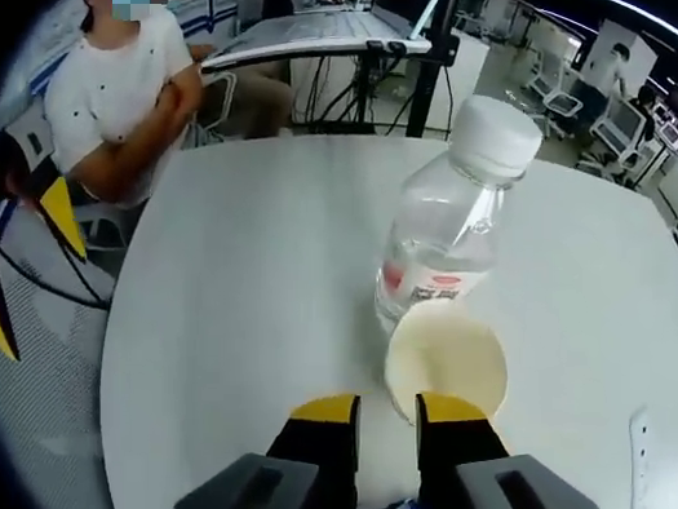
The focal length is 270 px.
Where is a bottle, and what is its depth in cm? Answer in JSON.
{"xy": [438, 255], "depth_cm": 11.7}
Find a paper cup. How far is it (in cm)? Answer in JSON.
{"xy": [443, 352], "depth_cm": 13.7}
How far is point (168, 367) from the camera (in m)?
0.168
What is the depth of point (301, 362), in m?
0.194
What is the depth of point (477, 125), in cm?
7.8
